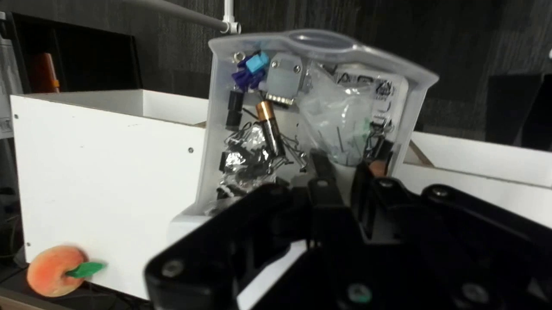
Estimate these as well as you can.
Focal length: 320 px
the surface at (498, 169) z distance from camera:
0.599 metres
foreground pick, the surface at (258, 194) vs the surface at (512, 184):
the surface at (258, 194)
direct distance the surface at (498, 169)–the surface at (271, 26):
0.856 metres
est. distance the surface at (390, 179) to the surface at (143, 53):
1.378 metres
distance from camera to the surface at (271, 26):
1.141 metres
